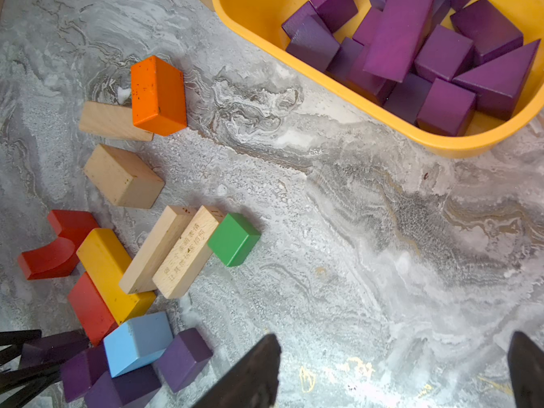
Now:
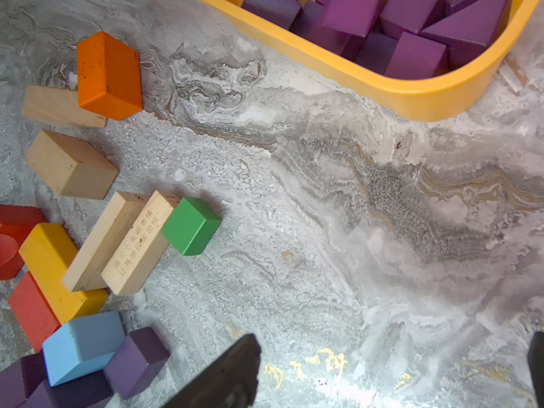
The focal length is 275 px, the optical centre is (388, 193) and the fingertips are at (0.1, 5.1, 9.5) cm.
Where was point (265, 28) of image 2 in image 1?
[306, 72]
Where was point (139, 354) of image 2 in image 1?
[187, 353]
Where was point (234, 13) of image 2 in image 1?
[278, 56]
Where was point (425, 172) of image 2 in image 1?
[449, 203]
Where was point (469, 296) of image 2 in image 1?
[487, 318]
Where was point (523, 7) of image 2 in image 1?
out of view
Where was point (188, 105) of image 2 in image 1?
[230, 125]
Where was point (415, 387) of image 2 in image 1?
[435, 397]
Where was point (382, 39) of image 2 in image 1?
[416, 80]
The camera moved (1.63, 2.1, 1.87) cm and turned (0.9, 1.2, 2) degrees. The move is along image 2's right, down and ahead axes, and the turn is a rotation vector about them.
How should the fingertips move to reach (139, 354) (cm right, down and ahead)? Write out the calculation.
Same point in image 1: (187, 353)
Lens distortion: small
Without the rotation = (187, 353) rotated by (-0.9, -1.2, -2) degrees = (182, 369)
Shift in x = 182 - 139 = 43 px
Pixels from centre = 182 - 388 = -206 px
Depth = (focal length · move right - pixels from centre · move ahead) / shift = (275 · 1.63 - (-206) · 1.87) / 43 = (448.25 - (-385.22)) / 43 = 833.47 / 43 = 19.4 cm
Right of the camera ≈ -17.7 cm
Down from the camera ≈ 10.7 cm
From the fingertips = (right, down, depth) - fingertips = (-17.7, 10.7, 19.4) - (0.1, 5.1, 9.5) = (-17.8, 5.6, 9.9) cm
Between the fingers? no
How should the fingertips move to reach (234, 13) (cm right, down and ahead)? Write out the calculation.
Same point in image 1: (278, 56)
Lens distortion: small
Without the rotation = (278, 56) rotated by (-0.9, -1.2, -2) degrees = (267, 64)
Shift in y = 64 - 13 = 51 px
Pixels from centre = 64 - 193 = -129 px
Depth = (focal length · move down - pixels from centre · move ahead) / shift = (275 · 2.1 - (-129) · 1.87) / 51 = (577.5 - (-241.23)) / 51 = 818.73 / 51 = 16.1 cm
Right of the camera ≈ -9.1 cm
Down from the camera ≈ -9.8 cm
From the fingertips = (right, down, depth) - fingertips = (-9.1, -9.8, 16.1) - (0.1, 5.1, 9.5) = (-9.2, -14.9, 6.6) cm
Between the fingers? no
